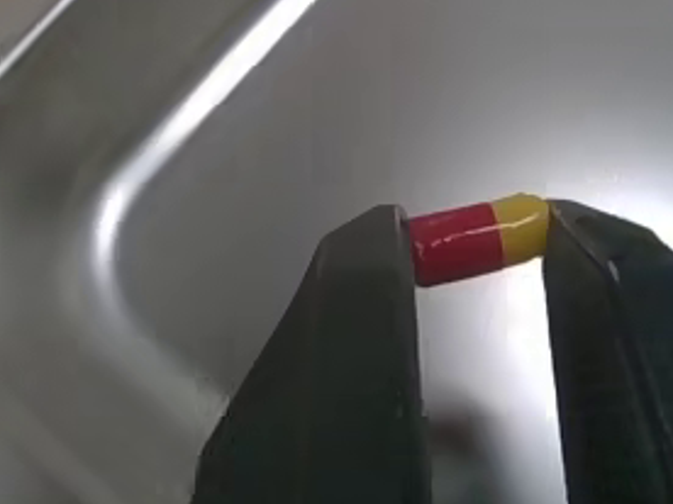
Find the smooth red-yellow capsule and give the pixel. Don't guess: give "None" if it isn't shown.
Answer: x=476, y=237
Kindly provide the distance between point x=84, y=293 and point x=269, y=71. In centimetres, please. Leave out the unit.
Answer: 4.8
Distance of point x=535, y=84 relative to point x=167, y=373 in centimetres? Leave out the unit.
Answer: 7.4
